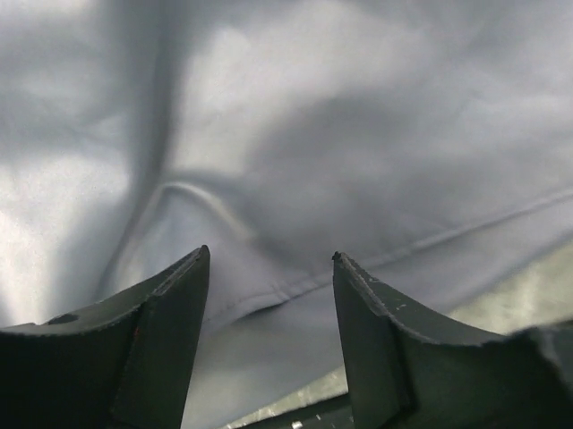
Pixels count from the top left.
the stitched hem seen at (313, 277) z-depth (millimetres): 194
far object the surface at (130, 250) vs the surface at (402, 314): surface at (130, 250)
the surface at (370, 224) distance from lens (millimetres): 191
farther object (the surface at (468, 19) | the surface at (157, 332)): surface at (468, 19)
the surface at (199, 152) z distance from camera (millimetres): 185
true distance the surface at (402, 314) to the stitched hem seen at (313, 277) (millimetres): 111
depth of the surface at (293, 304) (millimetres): 196
